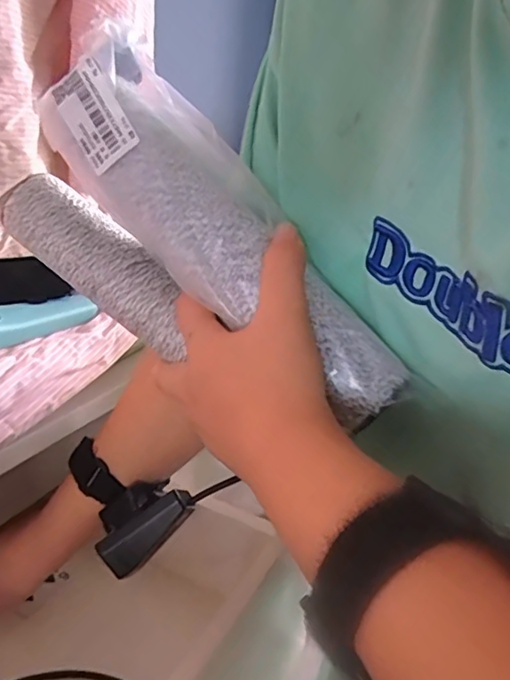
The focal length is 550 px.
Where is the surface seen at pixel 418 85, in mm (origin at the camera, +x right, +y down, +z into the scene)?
(68, -105, 229)

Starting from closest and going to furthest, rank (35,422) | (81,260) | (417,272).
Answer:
(417,272)
(81,260)
(35,422)

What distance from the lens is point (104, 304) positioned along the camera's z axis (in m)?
0.327

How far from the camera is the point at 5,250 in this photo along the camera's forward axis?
1.593ft

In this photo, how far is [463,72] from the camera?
21.0cm

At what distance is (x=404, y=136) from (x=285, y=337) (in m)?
0.101

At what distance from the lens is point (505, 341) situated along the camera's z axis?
208 mm

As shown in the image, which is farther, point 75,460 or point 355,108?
point 75,460

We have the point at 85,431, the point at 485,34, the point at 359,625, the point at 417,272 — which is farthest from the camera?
the point at 85,431

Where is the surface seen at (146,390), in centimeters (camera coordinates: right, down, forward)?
(-7.8, 3.6, 39.8)

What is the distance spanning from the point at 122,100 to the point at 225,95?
114.1cm

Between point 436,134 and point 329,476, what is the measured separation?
144 millimetres

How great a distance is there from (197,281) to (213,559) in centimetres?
36.4

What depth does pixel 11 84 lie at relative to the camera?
0.439 m

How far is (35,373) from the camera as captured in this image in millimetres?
392

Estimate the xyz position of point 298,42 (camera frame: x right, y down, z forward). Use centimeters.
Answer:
(2.1, -14.7, 27.2)

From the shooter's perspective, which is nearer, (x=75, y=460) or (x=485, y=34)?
(x=485, y=34)

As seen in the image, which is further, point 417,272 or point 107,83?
point 107,83

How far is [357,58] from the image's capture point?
0.253 meters

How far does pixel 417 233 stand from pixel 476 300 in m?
0.046

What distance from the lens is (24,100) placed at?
1.485ft

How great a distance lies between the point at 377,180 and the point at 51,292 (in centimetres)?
31.2

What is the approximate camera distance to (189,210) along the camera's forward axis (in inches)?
10.89
